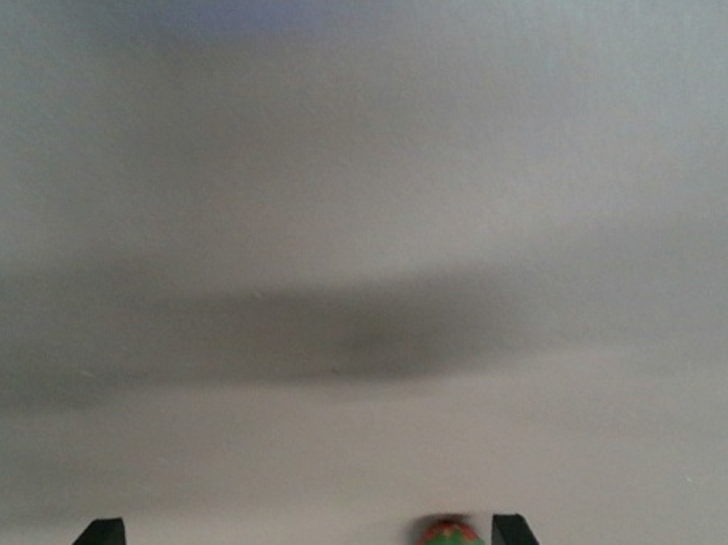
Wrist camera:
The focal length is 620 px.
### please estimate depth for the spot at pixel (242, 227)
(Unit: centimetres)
19.0 cm from the camera.

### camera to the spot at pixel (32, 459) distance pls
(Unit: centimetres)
About 23.9 cm.

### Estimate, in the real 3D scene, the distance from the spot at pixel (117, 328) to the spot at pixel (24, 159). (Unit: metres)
Just about 0.062 m.

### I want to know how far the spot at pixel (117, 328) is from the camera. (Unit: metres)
Approximately 0.208 m.

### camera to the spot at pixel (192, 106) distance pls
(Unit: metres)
Maybe 0.171 m.

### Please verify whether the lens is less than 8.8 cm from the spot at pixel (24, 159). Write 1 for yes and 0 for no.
0

